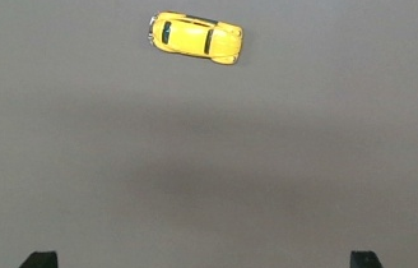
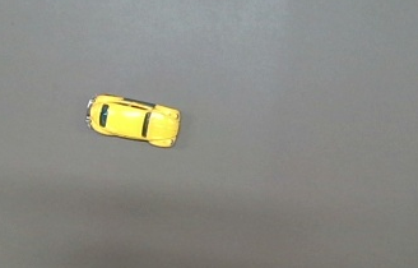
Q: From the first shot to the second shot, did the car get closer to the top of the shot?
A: No.
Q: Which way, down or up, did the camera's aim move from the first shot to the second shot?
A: Up.
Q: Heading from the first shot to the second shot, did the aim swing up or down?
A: Up.
